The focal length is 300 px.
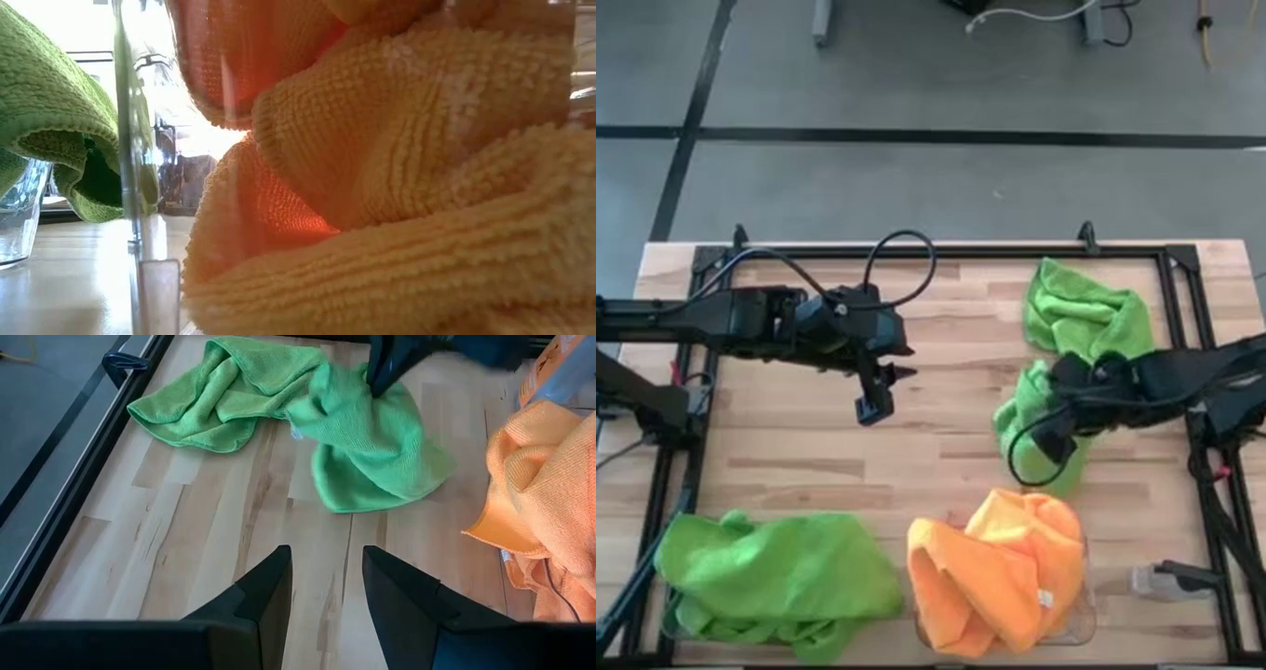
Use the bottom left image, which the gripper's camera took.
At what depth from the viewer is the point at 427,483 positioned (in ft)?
1.114

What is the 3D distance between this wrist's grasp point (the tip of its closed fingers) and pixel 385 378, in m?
0.239

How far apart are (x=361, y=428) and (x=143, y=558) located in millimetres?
301

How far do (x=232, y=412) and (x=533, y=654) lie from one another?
1.481 ft

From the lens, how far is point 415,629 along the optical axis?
6.7 cm

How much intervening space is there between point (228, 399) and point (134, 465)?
16.8cm

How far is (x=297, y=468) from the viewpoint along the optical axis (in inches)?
16.65

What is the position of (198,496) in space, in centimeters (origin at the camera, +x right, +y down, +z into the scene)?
(-13.9, -1.3, 40.7)

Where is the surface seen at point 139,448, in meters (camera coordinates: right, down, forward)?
(-0.238, -0.086, 0.444)

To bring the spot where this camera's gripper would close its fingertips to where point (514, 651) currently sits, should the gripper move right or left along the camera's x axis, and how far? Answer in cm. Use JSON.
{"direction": "right", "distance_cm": 1.8}

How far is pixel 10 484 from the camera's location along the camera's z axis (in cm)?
143.7

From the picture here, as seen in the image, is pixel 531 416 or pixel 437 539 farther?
pixel 437 539

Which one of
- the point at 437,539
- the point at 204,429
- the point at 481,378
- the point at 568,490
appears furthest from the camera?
the point at 481,378

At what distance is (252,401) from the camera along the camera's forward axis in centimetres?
45.5

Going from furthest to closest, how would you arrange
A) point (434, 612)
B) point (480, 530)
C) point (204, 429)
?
point (204, 429) → point (480, 530) → point (434, 612)

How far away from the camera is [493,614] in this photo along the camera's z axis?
2.36 inches

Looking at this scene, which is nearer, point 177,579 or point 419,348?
point 419,348

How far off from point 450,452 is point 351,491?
17.1 centimetres

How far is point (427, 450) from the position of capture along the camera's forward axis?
0.333m

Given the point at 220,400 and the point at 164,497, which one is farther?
the point at 220,400

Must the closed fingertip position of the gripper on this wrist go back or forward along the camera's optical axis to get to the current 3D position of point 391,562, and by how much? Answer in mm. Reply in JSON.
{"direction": "back", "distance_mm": 20}

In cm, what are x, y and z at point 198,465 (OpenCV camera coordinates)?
(-14.6, -5.8, 42.9)

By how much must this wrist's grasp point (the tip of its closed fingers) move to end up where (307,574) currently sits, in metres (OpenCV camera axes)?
(-0.003, 0.062, 0.249)

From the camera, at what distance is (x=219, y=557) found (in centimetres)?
36.9

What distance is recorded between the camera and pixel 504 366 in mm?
220

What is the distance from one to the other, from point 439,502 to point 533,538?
0.123 metres

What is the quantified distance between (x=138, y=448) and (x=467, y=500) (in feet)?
1.542
